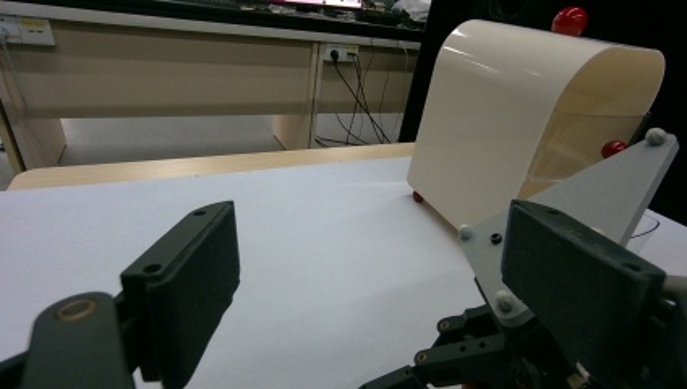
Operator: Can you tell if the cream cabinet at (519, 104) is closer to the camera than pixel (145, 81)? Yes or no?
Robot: Yes
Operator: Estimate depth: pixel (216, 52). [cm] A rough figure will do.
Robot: 157 centimetres
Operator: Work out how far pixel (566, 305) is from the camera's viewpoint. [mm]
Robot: 80 millimetres
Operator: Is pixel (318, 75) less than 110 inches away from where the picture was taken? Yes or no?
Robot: Yes
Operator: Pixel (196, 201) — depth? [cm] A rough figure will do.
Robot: 39 centimetres
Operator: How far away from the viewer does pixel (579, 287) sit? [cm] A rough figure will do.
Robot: 8 centimetres
